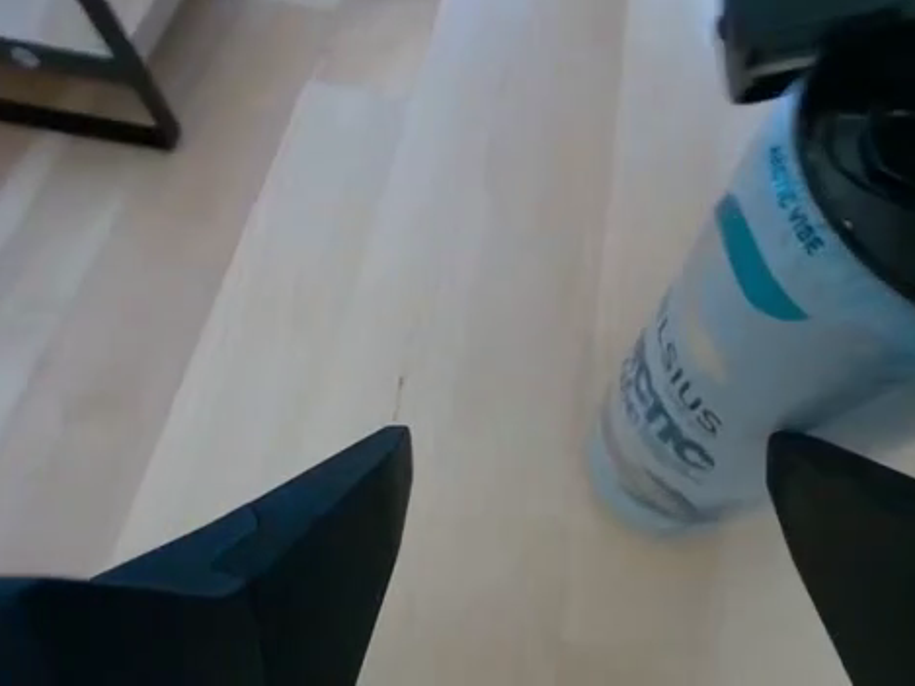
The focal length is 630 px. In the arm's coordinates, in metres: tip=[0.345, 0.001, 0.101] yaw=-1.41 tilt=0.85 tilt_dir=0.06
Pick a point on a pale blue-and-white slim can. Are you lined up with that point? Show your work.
Pale blue-and-white slim can: pixel (761, 316)
Going straight down, the gripper lands at: (526, 557)
Gap right in the image ≈ 0.024 m
Gap up in the image ≈ 0.015 m
Image right, in the arm's axes = (cos(yaw), sin(yaw)) = (cos(-1.41), sin(-1.41)) = (0.160, -0.987)
Image up, in the arm's axes = (-sin(yaw), cos(yaw)) = (0.987, 0.160)
Move = gap right × image right + gap up × image up = 0.024 × (0.160, -0.987) + 0.015 × (0.987, 0.160) = (0.019, -0.021) m
Goal = tip + move = (0.345, 0.001) + (0.019, -0.021) = (0.364, -0.020) m
Length of the move = √(0.019² + (-0.021)²) = 0.028 m
Lined up (within 0.02 m)? 0.028 ≥ 0.02, so no
